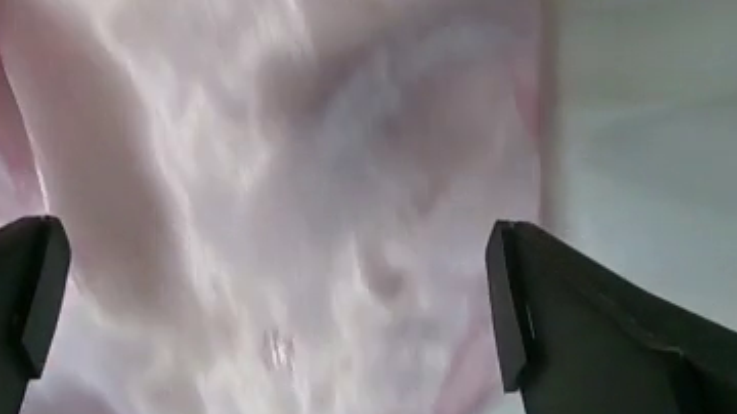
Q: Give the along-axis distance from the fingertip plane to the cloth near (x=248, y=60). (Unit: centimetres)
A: 5.7cm
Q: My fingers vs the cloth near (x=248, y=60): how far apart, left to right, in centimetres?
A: left 0.8cm
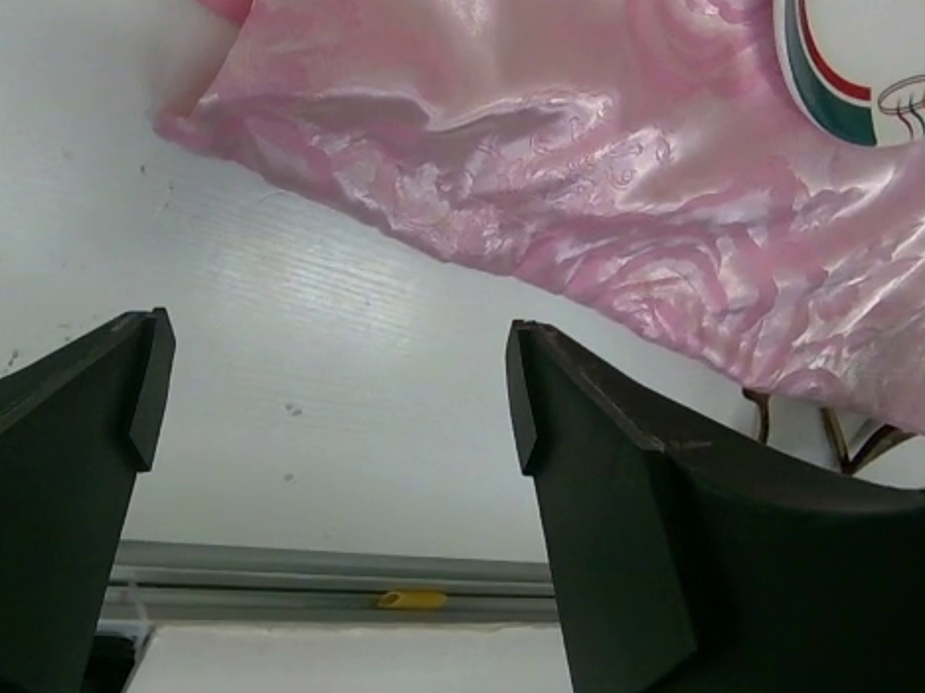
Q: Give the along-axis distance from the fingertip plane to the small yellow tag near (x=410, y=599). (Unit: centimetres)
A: 4.5cm
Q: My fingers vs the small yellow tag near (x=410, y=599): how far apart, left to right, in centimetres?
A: right 3.1cm
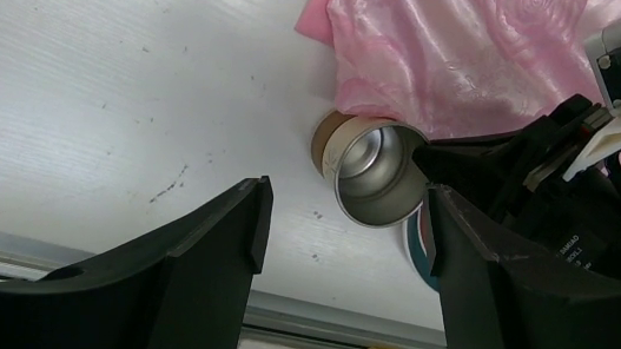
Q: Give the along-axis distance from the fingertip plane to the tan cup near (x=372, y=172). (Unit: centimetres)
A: 13.6cm
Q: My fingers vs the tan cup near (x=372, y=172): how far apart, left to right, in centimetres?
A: right 1.3cm
